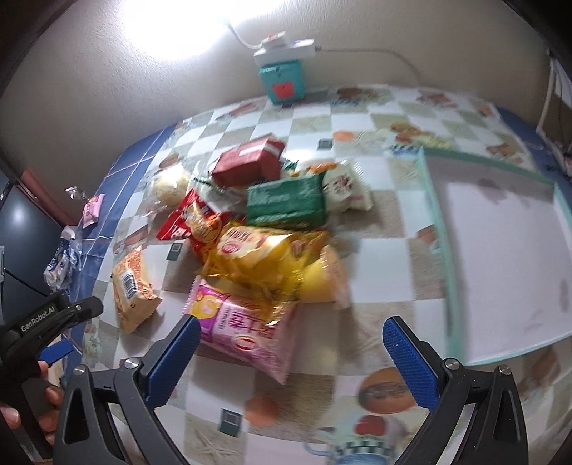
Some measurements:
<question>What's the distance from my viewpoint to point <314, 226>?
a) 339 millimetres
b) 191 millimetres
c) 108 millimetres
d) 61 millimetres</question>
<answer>b)</answer>
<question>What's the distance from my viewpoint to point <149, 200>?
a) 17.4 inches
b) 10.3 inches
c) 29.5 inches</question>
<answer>b)</answer>
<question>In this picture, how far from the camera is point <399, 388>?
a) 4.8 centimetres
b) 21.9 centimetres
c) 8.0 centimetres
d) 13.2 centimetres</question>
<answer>d)</answer>
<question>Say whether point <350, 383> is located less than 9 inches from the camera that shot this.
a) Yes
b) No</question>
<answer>a)</answer>
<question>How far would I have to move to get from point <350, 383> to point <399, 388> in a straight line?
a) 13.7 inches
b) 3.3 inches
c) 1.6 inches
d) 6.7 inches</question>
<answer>c)</answer>
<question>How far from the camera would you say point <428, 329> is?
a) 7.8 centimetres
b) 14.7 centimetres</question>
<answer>b)</answer>
